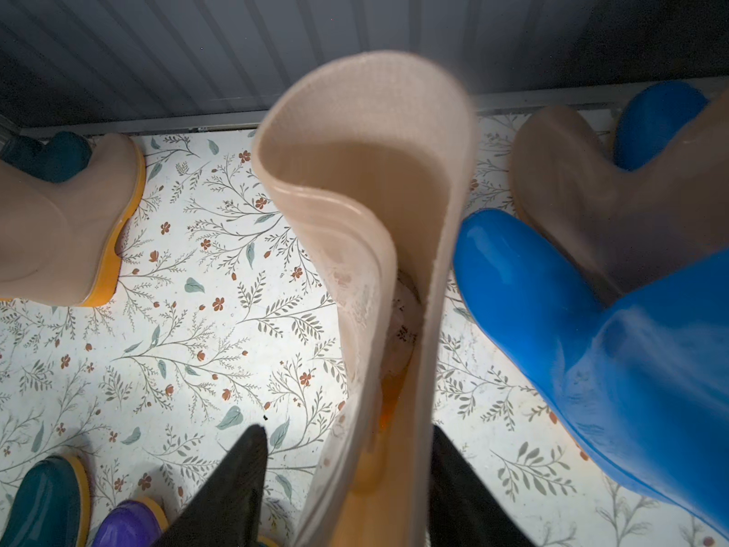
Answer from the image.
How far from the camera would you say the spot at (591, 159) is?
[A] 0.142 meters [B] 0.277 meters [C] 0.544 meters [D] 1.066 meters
B
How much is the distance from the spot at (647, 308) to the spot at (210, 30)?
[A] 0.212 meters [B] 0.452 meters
B
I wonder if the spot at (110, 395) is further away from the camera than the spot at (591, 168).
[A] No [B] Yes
B
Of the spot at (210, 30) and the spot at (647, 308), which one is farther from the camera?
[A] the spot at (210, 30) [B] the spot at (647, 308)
A
